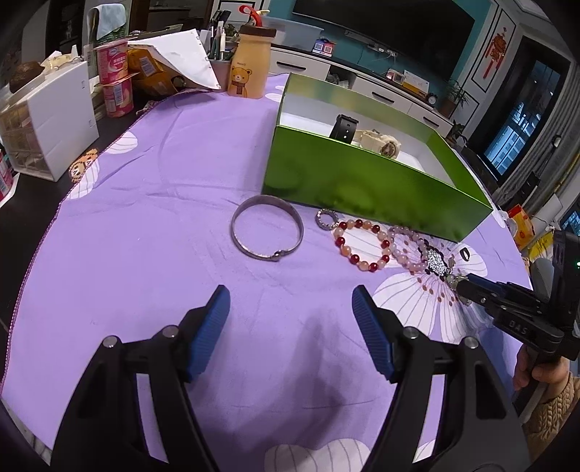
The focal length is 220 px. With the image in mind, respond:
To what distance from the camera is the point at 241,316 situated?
13.7cm

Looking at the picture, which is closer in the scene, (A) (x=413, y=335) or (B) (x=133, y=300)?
(A) (x=413, y=335)

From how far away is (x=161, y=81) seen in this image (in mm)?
260

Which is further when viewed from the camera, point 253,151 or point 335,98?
point 335,98

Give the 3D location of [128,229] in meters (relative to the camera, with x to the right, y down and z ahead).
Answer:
(-0.132, 0.000, 0.148)

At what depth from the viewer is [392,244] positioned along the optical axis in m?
0.206

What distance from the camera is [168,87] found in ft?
0.921

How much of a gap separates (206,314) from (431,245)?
0.253 m

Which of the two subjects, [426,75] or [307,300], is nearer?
[307,300]

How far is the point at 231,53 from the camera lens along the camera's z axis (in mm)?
290

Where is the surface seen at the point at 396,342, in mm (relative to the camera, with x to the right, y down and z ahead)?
(40, 42, 69)

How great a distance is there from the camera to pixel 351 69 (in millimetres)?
1429

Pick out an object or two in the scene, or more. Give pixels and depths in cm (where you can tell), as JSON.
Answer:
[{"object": "bangle", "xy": [277, 256]}, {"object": "black watch", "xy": [344, 127], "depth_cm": 21.7}, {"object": "cream watch", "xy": [381, 143], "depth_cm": 28.4}, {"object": "bear bottle", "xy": [250, 65], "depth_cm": 29.6}, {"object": "green box", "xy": [362, 189], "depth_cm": 19.1}, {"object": "small sparkling ring", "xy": [321, 221]}]

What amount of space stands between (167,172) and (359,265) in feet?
0.664

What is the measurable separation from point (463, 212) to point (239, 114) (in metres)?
0.331

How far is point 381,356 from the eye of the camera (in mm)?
71

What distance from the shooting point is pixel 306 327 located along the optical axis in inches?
5.64

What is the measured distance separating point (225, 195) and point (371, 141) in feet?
0.745
